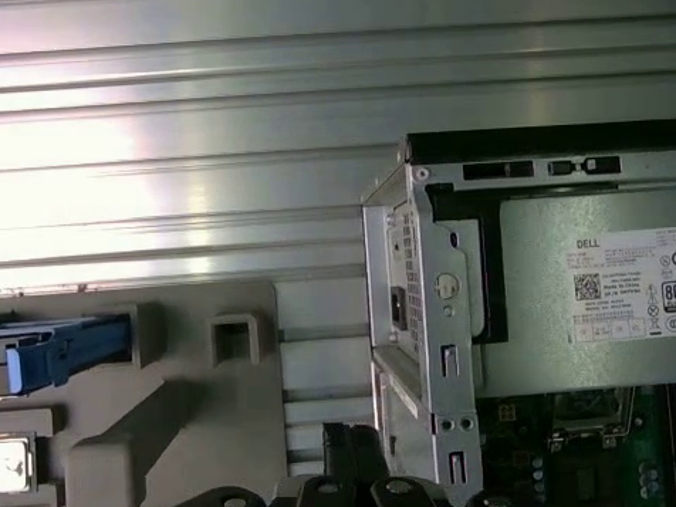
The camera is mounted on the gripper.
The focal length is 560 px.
| farther target (point (269, 429), the disk at (33, 352)) | point (269, 429) |
| depth offset point (71, 88) relative to point (169, 423) | 0.05 m |
| farther object (point (475, 83) | point (423, 438)) | point (475, 83) |
| point (499, 93) range from camera | 0.39 m |
| depth at point (392, 308) | 0.35 m |
| distance point (169, 423) to the disk at (33, 352) | 0.13 m |
